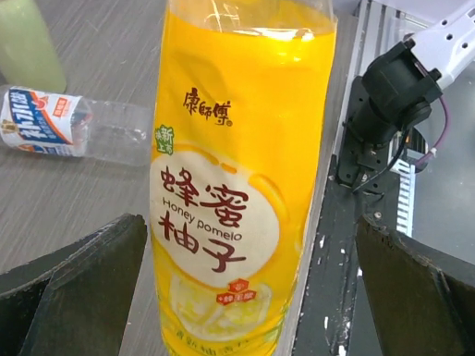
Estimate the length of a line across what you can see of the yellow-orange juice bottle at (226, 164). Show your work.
True size ≈ 5.4 cm
Opposite edges: (152, 157), (315, 173)
Size in pixels = √((315 − 152)² + (173 − 157)²) = 164 px
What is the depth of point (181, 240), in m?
0.128
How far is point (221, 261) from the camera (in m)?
0.127
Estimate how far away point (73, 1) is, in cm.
53.3
